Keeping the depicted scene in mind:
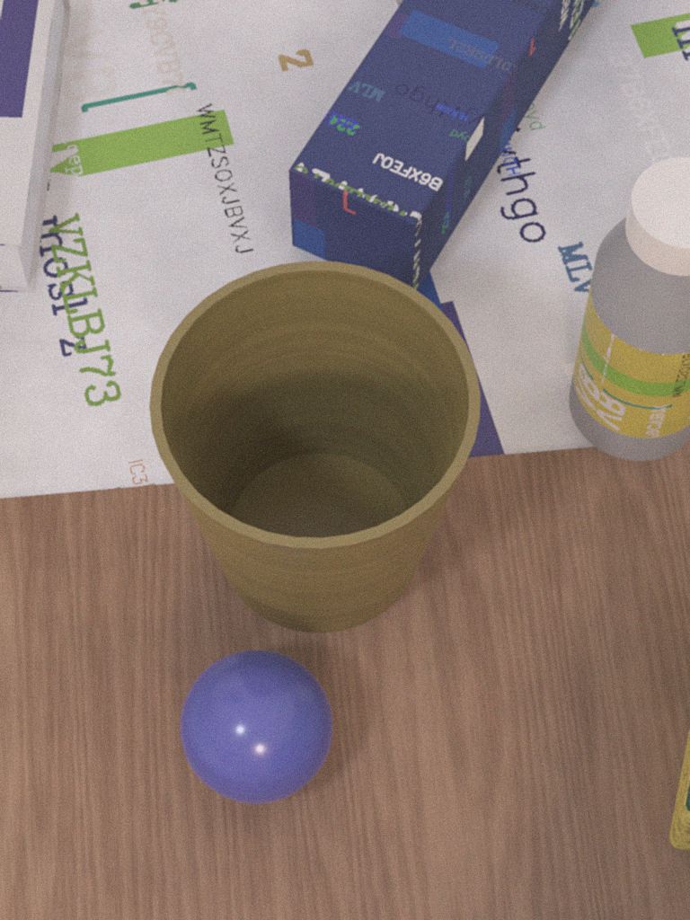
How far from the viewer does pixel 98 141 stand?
667 millimetres

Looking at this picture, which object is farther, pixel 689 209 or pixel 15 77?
pixel 15 77

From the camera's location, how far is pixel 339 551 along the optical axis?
1.642 feet

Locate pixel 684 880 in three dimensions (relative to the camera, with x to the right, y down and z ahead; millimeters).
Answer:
(95, 118, 543)

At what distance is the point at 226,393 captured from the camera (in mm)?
561

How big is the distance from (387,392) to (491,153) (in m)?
0.122

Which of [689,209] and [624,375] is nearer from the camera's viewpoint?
[689,209]

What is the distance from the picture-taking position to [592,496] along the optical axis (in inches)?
23.63

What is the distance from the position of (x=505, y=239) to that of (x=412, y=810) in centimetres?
20.1

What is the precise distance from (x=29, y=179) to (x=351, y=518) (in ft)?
0.506

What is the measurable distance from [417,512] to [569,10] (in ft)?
0.790

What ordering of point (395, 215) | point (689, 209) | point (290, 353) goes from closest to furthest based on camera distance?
point (689, 209)
point (290, 353)
point (395, 215)

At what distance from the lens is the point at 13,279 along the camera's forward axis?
2.080 ft

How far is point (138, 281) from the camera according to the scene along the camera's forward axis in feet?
2.099

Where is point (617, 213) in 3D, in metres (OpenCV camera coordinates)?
(0.092, -0.083, 0.652)

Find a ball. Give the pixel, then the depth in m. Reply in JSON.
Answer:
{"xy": [256, 727], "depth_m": 0.521}

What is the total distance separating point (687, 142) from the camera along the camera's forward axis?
2.184 feet

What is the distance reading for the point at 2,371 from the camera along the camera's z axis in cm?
62.4
